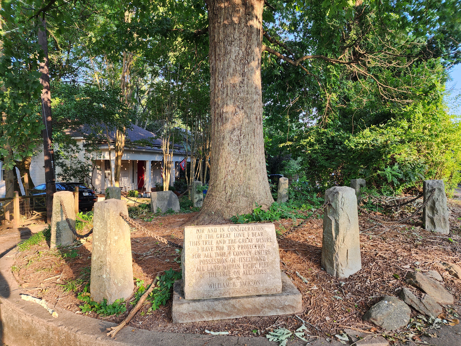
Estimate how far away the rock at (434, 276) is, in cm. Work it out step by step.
Opposite edges: (426, 272), (442, 280)
True span ~ 24.8 cm
Span in pixels = sqrt((442 - 426)**2 + (280 - 272)**2) = 18 px
Focal length ~ 260 px
Distance = focal length * true span / span in pixels = 260 * 24.8 / 18 = 358.2 cm
